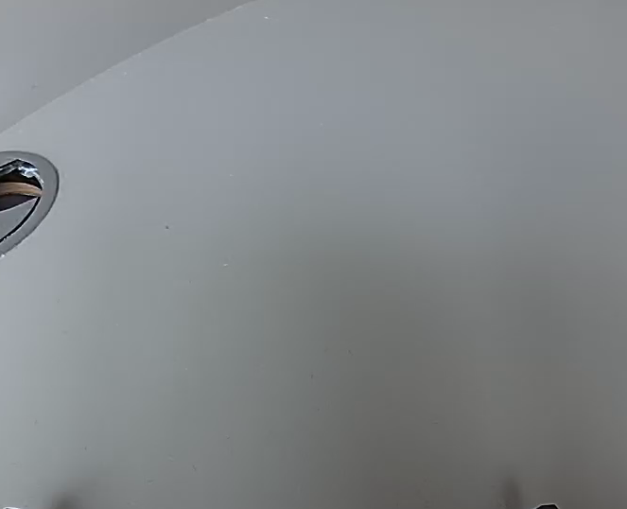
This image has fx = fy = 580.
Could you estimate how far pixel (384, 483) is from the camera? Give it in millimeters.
About 118 millimeters.

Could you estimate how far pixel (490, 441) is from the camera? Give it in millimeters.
About 128 millimeters.

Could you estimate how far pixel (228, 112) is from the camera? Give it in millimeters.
About 218 millimeters.

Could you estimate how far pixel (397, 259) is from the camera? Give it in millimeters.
About 167 millimeters.

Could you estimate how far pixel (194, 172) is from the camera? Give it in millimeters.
About 191 millimeters.

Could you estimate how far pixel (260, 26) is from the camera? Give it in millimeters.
About 280 millimeters.

